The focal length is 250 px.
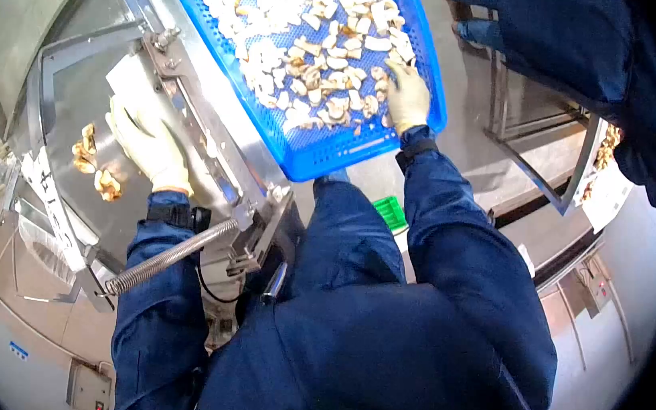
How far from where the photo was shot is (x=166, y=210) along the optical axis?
0.889 feet

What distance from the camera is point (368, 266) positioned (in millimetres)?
390

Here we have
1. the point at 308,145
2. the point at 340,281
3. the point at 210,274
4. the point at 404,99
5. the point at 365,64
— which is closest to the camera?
the point at 340,281

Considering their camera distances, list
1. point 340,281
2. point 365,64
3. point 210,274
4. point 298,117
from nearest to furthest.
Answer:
point 340,281 < point 365,64 < point 298,117 < point 210,274

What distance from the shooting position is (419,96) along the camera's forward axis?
43.3 centimetres

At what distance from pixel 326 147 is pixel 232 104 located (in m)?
0.30

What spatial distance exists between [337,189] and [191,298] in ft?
1.54

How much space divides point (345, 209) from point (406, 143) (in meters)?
0.23

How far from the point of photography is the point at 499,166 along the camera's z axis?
1.29 meters

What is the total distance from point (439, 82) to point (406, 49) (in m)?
0.11

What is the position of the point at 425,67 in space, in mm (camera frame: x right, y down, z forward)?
(226, -300, 460)

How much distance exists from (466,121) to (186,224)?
4.518 feet

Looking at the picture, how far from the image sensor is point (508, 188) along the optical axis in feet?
5.08

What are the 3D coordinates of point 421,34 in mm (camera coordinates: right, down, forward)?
(203, -345, 393)

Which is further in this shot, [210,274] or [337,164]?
[210,274]

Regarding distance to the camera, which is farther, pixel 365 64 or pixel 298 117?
pixel 298 117

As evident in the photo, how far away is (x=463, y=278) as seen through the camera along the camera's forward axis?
0.20 metres

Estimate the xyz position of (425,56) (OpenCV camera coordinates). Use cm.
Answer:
(21.9, -31.4, 43.2)

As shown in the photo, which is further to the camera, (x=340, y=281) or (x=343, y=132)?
(x=343, y=132)

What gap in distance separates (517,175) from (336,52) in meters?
1.74

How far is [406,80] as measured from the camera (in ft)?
1.37

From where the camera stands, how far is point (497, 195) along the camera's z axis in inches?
62.03

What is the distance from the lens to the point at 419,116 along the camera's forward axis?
438 millimetres
